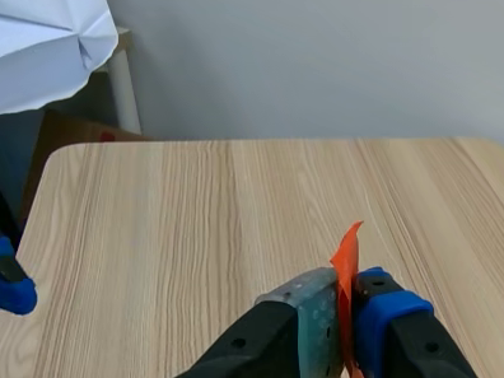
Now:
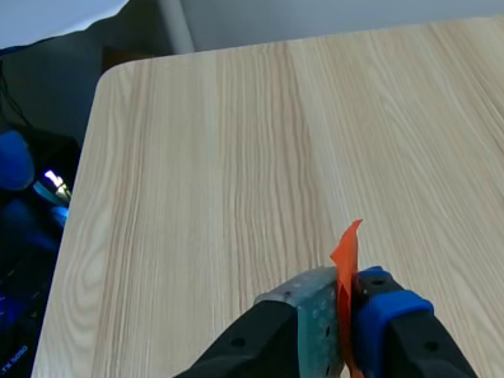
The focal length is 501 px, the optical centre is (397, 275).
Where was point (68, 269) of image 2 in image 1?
[2, 340]
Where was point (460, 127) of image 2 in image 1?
[371, 236]
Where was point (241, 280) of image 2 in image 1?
[167, 361]
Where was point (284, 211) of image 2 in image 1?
[212, 300]
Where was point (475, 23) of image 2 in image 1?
[395, 143]
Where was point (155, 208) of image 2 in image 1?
[93, 287]
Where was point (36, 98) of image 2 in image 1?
out of view
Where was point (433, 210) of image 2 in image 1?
hidden
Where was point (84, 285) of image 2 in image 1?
[17, 357]
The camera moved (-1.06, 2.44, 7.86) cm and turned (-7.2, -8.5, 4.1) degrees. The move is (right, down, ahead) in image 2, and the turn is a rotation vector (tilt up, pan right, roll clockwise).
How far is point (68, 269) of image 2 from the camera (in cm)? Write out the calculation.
Same point in image 1: (2, 340)
Lens distortion: too large to triangulate
Estimated depth ~ 35.5 cm
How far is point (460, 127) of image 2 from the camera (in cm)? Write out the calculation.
Same point in image 1: (371, 236)
Lens distortion: small
Corrected for the turn = (371, 236) rotated by (7.2, 8.5, -4.1) degrees = (441, 171)
Shift in y = 171 - 127 = 44 px
Pixels from centre = 171 - 275 = -104 px
Depth = (focal length * move down - pixels from centre * move ahead) / shift = (501 * 2.44 - (-104) * 7.86) / 44 = (1222.44 - (-817.44)) / 44 = 2039.88 / 44 = 46.4 cm
